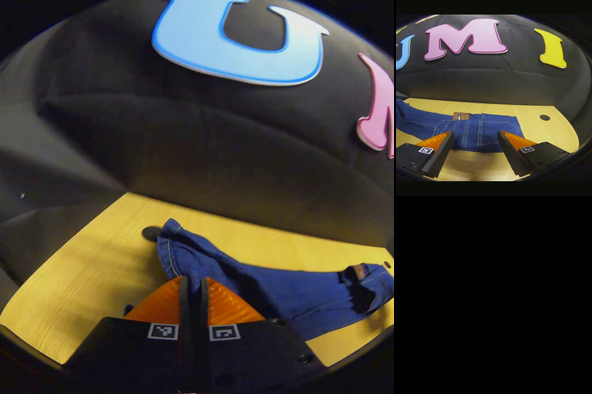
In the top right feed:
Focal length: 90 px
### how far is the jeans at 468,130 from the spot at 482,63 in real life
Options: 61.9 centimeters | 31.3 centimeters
31.3 centimeters

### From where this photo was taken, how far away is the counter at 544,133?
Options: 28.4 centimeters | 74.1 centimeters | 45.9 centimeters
28.4 centimeters

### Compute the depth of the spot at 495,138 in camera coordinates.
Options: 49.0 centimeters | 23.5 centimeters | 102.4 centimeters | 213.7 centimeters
23.5 centimeters

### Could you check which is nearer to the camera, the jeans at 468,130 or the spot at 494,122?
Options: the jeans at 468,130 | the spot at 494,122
the jeans at 468,130

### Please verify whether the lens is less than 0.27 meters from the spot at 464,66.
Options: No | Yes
No

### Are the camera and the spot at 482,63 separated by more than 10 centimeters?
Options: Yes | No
Yes

